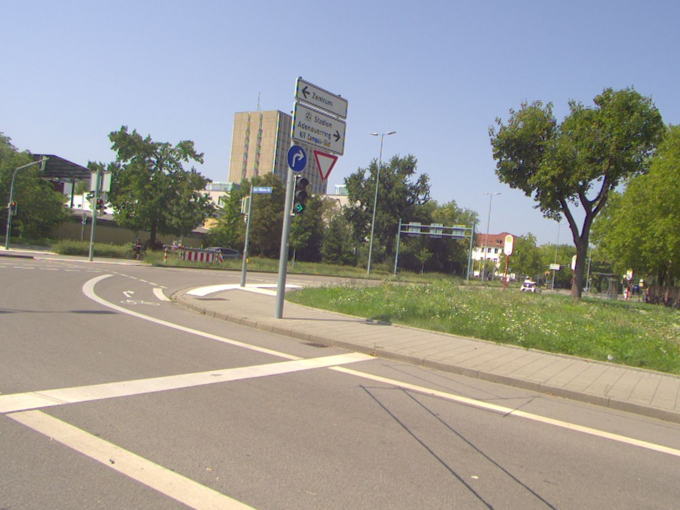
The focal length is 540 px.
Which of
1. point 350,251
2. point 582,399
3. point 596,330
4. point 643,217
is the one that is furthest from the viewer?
point 350,251

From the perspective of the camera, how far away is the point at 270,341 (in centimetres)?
993

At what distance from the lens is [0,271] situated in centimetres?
1669

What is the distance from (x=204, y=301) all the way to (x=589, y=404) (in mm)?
10056

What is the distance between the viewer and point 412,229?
73678mm

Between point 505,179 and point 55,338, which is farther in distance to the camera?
point 505,179

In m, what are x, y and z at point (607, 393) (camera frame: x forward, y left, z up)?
(7.58, -3.95, -1.97)

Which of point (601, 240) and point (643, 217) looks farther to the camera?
point (601, 240)

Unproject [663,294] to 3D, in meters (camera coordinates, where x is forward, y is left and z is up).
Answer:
(59.07, -37.29, -4.39)

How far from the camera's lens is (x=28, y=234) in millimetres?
50804

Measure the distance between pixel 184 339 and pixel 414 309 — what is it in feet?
21.6

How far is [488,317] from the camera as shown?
43.7 feet

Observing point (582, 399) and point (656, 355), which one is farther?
point (656, 355)

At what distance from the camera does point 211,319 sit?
11953mm

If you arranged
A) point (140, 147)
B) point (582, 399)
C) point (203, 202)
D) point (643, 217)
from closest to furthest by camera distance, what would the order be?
point (582, 399), point (643, 217), point (140, 147), point (203, 202)

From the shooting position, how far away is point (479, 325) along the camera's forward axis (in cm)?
1186

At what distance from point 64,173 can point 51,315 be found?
79956 millimetres

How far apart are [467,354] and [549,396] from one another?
7.91 ft

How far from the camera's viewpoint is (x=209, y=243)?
7459cm

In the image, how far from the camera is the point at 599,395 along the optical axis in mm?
7470

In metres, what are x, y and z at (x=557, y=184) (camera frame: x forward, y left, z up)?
(24.49, -10.18, 3.17)

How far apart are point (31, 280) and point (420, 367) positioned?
11.7 meters

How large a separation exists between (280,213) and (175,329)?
59.6m
